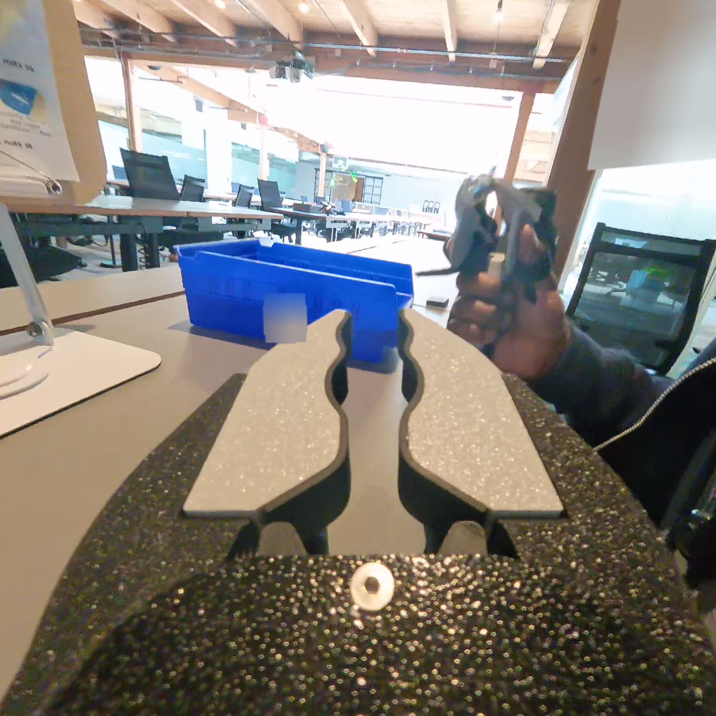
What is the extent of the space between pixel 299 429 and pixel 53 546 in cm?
19.8

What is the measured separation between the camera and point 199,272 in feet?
1.47

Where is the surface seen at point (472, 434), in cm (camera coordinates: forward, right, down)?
(7.6, 2.5, 1.6)

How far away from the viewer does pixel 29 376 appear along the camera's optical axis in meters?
0.32

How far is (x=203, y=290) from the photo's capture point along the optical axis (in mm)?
461

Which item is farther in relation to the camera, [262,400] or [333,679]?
[262,400]

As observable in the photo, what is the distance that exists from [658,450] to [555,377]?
0.309 ft

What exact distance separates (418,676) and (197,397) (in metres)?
0.33

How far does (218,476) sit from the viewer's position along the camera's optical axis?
0.07 m

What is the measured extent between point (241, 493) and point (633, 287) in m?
1.81

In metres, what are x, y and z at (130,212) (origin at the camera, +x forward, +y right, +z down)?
(1.836, -1.139, -0.741)

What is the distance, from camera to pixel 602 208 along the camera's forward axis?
4080 mm

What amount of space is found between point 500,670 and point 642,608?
0.02 m

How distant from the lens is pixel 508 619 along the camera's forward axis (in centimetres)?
4.6

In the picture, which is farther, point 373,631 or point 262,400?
point 262,400

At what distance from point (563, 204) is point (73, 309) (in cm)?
179.6

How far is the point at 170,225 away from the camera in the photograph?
2396 millimetres

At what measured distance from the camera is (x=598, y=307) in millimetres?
1456

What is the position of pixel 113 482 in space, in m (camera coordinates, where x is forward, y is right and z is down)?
(0.234, -0.151, 0.077)

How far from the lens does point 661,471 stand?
265 mm
